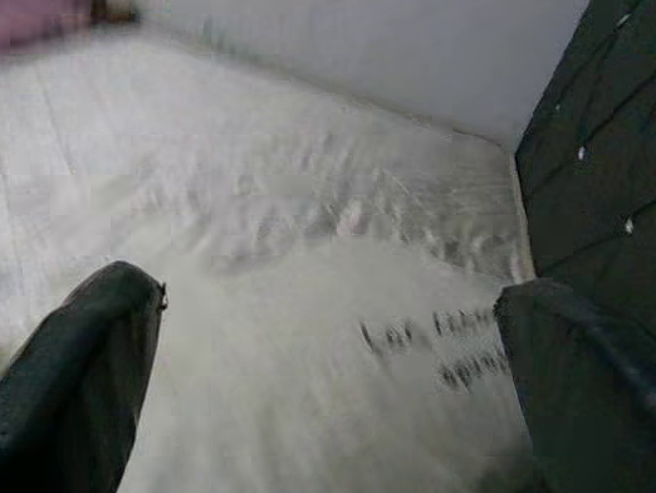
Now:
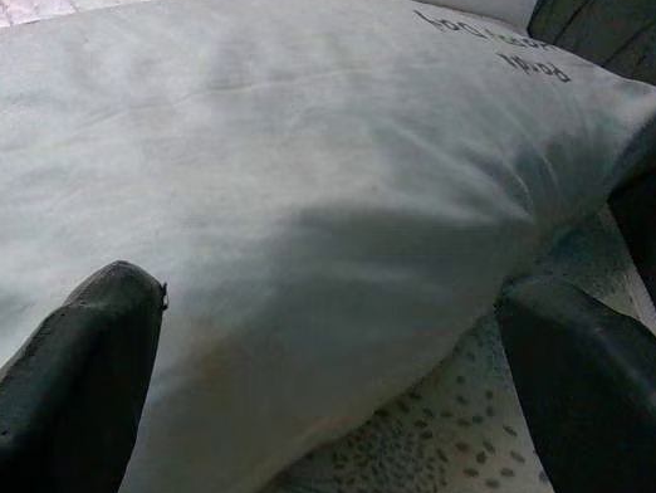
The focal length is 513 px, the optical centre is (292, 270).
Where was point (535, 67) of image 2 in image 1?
[479, 367]
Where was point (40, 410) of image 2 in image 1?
on the gripper
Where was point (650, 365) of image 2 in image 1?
on the gripper
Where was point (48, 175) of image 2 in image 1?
out of view
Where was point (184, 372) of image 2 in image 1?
out of view
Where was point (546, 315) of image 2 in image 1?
on the gripper
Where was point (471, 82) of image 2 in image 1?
[403, 438]
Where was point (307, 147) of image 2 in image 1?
out of view
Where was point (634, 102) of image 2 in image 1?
hidden
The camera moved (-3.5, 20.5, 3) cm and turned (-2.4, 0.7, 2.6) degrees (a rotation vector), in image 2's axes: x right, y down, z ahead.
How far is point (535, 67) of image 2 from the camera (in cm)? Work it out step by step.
Same point in image 1: (479, 367)
Lens distortion: small
Without the rotation = (479, 367) rotated by (2.4, -0.7, -2.6) degrees = (474, 336)
Parallax in y = 336 - 67 = 269 px
Pixels from centre = 336 - 270 = 66 px
Depth = (focal length * move down - pixels from centre * move ahead) / parallax = (513 * 20.5 - 66 * 3) / 269 = (10516.5 - 198) / 269 = 10318.5 / 269 = 38.4 cm
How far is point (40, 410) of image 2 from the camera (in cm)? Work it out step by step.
Same point in image 1: it moves with the camera, so can't triangulate
Depth ≈ 5.8 cm
